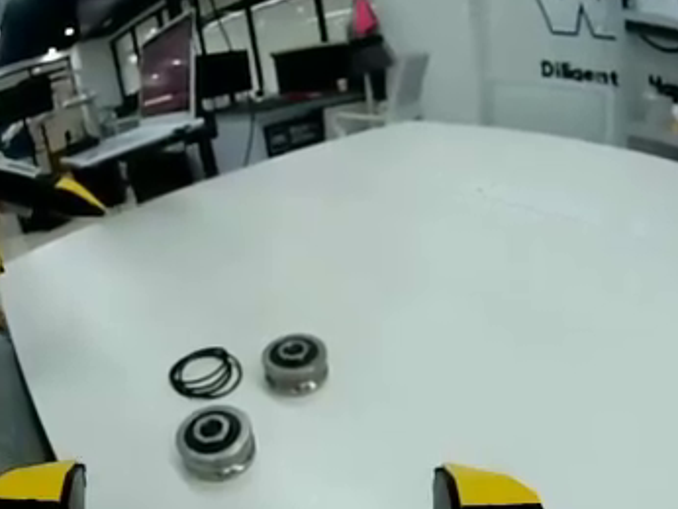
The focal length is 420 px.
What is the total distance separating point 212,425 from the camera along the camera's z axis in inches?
7.89

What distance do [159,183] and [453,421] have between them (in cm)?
265.1

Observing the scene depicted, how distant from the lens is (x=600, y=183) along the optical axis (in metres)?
0.612

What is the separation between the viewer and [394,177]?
0.672 metres

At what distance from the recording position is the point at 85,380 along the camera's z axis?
0.257 m

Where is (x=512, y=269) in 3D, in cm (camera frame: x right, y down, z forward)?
(16.8, 1.3, 37.5)

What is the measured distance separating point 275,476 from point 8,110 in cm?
365.7

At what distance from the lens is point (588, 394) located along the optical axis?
0.223 m

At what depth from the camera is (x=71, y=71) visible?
3.532 meters

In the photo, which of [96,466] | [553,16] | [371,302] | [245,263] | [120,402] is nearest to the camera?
[96,466]

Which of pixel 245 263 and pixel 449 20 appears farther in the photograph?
pixel 449 20

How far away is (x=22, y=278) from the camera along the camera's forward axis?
1.414 feet

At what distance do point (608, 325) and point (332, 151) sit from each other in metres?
0.706

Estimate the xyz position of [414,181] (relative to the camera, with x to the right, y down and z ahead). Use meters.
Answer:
(0.121, -0.115, 0.643)

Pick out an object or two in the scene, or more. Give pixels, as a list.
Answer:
- wall lettering (586, 75)

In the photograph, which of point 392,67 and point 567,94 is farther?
point 392,67

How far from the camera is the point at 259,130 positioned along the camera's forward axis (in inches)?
86.15

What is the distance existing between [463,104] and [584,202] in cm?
188.9
